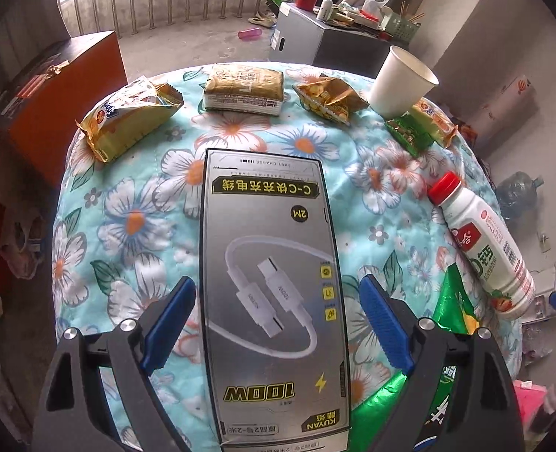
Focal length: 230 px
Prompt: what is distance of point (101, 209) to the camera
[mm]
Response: About 135 mm.

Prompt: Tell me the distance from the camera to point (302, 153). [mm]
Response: About 180 mm.

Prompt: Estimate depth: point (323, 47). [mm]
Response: About 636 mm.

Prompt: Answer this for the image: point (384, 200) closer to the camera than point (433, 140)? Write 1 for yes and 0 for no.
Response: 1

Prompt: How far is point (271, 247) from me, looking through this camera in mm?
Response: About 122 mm.

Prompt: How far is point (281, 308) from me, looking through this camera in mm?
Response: About 112 mm.

